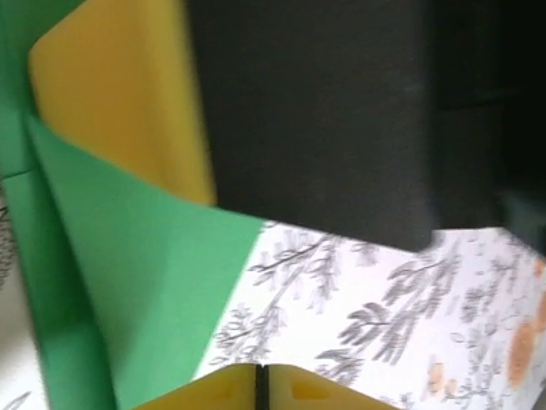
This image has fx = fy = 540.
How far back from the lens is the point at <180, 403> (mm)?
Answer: 75 mm
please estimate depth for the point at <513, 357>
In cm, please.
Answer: 30.7 cm
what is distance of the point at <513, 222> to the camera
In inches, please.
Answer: 3.5 in
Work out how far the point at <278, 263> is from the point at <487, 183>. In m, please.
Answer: 0.078 m
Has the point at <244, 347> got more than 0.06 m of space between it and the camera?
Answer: yes
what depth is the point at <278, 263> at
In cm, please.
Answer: 15.2 cm
